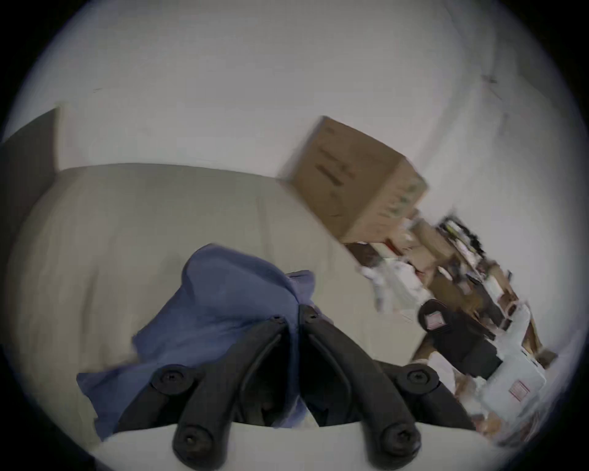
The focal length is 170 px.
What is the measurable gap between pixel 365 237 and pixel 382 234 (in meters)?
0.17

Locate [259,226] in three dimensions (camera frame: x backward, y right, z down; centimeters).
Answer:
(-64.4, -13.4, -3.7)

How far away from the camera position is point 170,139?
0.61 m

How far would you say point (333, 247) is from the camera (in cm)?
76.3

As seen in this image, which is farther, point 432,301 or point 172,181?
point 172,181

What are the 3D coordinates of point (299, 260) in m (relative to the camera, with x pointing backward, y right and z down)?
(-0.601, 0.016, 0.083)

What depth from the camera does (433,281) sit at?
115.5 cm

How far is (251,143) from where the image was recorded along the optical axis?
83.9 centimetres

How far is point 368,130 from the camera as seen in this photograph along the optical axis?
1067 millimetres

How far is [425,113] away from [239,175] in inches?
70.26

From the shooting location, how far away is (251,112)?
71.3 cm

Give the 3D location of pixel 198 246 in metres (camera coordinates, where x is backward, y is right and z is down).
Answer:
(-0.451, -0.277, 0.029)

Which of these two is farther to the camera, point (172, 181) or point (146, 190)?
point (172, 181)

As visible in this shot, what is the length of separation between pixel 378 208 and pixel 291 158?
2.021 feet

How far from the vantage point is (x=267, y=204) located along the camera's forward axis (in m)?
0.79

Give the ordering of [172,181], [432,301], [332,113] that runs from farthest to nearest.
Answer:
[332,113]
[172,181]
[432,301]

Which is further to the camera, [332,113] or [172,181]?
[332,113]

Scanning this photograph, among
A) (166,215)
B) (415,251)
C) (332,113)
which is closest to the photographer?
(166,215)

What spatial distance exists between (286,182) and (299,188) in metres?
0.12

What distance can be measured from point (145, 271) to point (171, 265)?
0.236 ft

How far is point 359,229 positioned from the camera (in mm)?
791

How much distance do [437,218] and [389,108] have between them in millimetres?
1658

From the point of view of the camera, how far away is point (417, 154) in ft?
4.72
